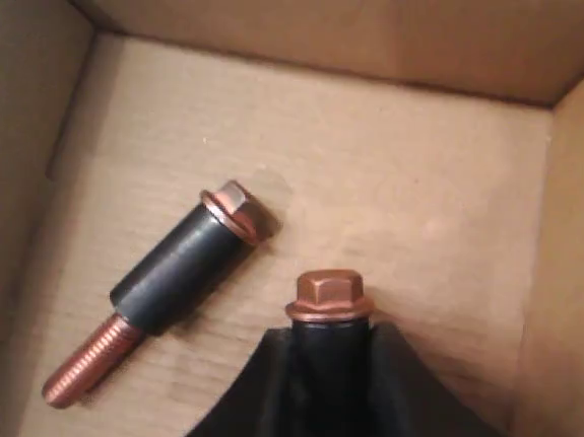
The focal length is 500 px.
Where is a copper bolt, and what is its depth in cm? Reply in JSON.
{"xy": [330, 294], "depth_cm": 10.9}
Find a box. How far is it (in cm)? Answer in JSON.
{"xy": [448, 149], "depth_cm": 14.3}
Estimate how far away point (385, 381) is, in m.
0.10
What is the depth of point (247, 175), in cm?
14.4
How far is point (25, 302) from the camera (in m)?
0.14
